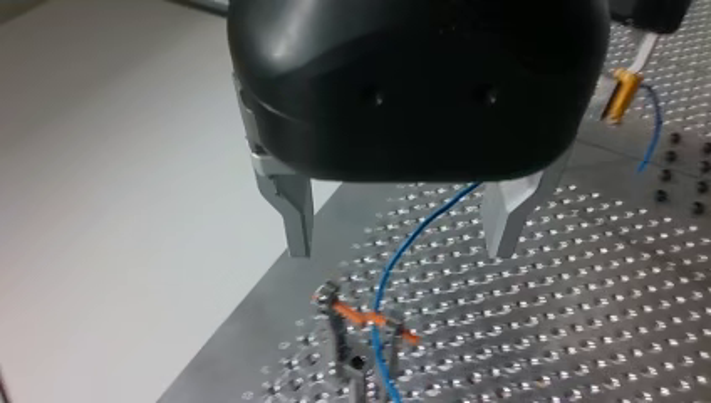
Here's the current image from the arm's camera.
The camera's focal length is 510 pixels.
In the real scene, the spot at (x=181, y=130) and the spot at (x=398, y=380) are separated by 356 millimetres, point to point.
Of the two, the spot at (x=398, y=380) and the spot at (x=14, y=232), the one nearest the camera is the spot at (x=398, y=380).
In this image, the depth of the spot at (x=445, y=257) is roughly 401 millimetres.
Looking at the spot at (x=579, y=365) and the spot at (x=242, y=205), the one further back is the spot at (x=242, y=205).
